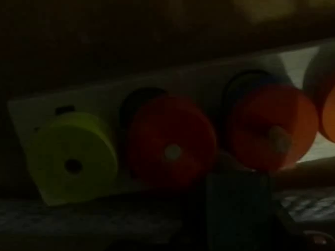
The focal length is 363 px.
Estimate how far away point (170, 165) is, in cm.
14.9
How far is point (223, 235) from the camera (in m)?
0.15
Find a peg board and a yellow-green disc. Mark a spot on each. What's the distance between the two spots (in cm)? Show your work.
Peg board: at (306, 65), depth ≈ 15.5 cm
Yellow-green disc: at (73, 157), depth ≈ 14.6 cm
Offset across the image ≈ 10.4 cm
Depth offset = 15.5 - 14.6 = 0.9 cm
Straight-line distance = √(offset across the image² + depth offset²) = √(10.4² + 0.9²) = 10.4 cm
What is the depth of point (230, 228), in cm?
14.9
